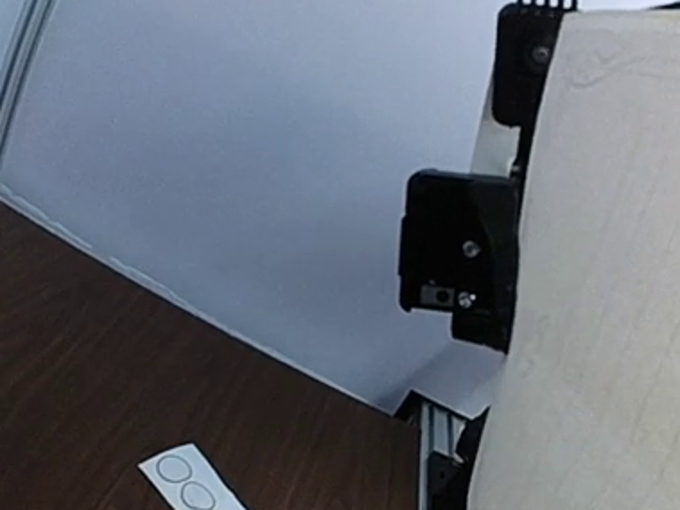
From the camera's viewpoint, is point column 209, row 52 closer in than point column 27, row 478? Reply YES or NO. -> NO.
From the camera's viewpoint, is point column 533, row 78 closer in than point column 253, row 61? Reply YES or NO. -> YES.
What's the distance to point column 388, row 318 from the camera position? A rough figure will do. -> 0.79 meters.
